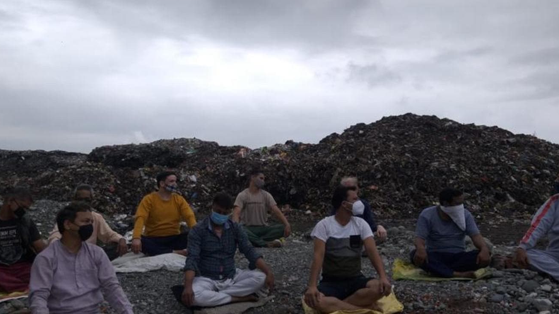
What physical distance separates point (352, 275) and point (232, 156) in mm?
12723

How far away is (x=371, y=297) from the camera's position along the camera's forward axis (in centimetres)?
447

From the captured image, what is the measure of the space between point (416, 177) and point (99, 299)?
11008 millimetres

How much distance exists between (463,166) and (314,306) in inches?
430

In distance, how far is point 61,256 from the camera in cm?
367

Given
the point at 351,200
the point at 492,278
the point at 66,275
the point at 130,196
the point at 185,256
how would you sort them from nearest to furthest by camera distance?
the point at 66,275, the point at 351,200, the point at 492,278, the point at 185,256, the point at 130,196

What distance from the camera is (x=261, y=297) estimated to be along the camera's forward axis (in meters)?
5.08

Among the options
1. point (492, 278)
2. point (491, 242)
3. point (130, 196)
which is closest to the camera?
point (492, 278)

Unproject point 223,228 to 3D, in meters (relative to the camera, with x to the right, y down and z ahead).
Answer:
(-0.52, 0.68, 5.05)

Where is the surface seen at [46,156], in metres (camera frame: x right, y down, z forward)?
(-9.30, -0.02, 21.61)

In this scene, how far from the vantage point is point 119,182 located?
559 inches

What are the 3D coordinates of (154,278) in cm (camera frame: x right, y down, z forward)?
(-137, 134, 591)

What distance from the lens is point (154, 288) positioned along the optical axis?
5.55 m

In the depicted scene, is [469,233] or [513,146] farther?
[513,146]

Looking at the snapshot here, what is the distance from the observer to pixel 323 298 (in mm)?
4434

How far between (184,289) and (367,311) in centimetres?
161

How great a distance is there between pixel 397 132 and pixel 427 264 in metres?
11.5

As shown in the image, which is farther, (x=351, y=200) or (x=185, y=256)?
(x=185, y=256)

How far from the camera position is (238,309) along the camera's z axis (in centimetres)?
482

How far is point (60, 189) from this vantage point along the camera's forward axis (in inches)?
553

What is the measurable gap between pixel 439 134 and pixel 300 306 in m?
12.7

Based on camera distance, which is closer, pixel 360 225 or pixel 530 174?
pixel 360 225

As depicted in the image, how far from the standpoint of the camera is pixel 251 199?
809 cm
